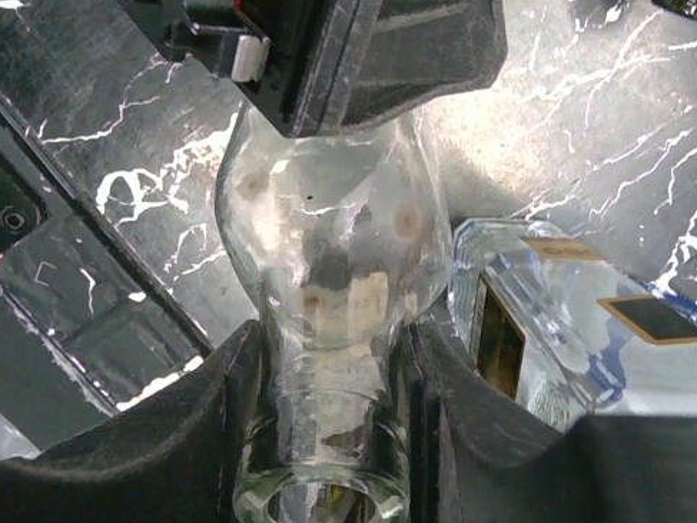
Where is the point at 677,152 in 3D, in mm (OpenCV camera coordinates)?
(186, -62, 343)

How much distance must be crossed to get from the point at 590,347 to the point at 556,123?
0.573 feet

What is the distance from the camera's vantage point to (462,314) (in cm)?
32.3

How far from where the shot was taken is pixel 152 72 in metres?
0.315

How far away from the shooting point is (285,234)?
13.6cm

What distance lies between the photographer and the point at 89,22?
0.306 m

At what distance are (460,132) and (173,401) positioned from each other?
0.888 feet

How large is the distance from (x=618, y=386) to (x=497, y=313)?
8.6 centimetres

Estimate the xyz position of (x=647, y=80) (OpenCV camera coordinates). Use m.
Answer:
(0.162, -0.098, 0.329)

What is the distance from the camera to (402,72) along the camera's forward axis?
0.143m

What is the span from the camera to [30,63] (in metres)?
0.311

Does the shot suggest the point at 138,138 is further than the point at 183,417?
Yes

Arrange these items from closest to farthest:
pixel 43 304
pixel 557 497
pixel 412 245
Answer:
pixel 557 497 < pixel 412 245 < pixel 43 304

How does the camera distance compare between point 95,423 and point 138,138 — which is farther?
point 95,423

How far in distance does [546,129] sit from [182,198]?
0.658 feet

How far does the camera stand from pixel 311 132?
12.1 cm

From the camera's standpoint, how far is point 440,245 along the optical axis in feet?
0.500

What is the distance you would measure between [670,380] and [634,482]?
0.168 metres

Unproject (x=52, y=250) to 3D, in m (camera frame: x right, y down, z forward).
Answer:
(-0.162, -0.006, 0.345)

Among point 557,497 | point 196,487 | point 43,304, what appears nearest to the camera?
point 557,497

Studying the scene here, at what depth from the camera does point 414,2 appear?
0.132 meters

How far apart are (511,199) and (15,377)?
0.305 m

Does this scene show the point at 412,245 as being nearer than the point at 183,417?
No
